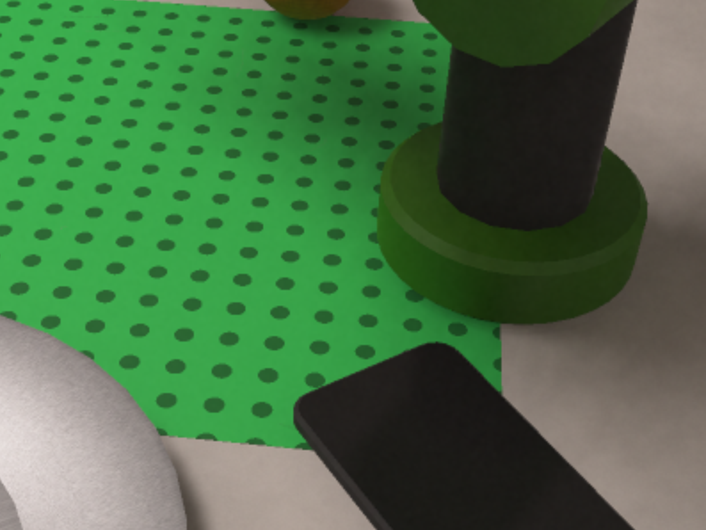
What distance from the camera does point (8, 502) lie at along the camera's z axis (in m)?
0.43

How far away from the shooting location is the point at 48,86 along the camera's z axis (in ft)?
2.12

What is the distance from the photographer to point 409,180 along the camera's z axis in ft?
1.76

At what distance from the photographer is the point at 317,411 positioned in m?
0.46

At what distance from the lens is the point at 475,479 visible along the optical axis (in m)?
0.44

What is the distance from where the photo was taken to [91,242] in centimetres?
54.7

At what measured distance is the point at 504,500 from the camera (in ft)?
1.43

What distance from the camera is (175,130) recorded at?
619 mm

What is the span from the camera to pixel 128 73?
0.66 meters
